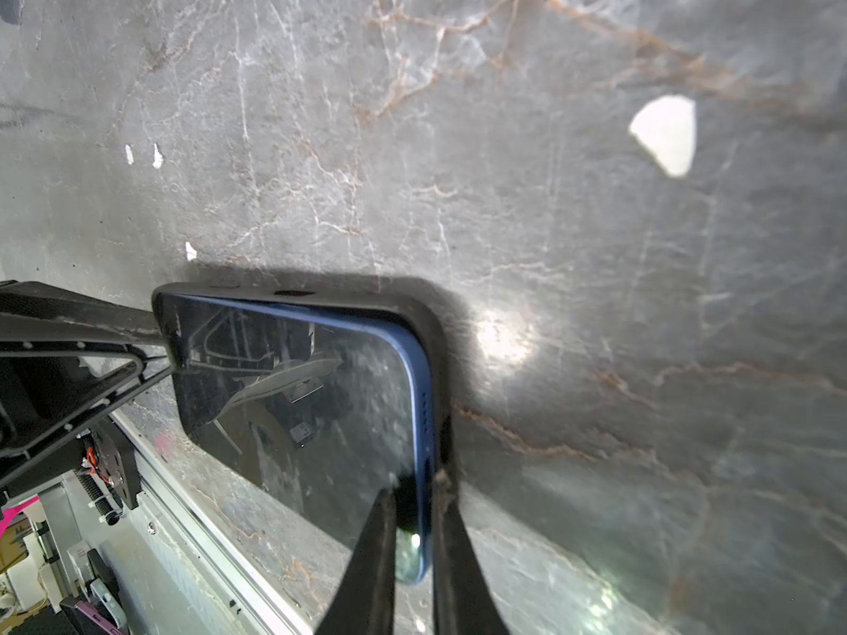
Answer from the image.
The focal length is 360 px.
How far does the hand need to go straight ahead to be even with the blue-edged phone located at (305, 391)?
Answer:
~2.5 cm
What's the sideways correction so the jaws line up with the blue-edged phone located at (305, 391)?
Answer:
Left by 3.1 cm
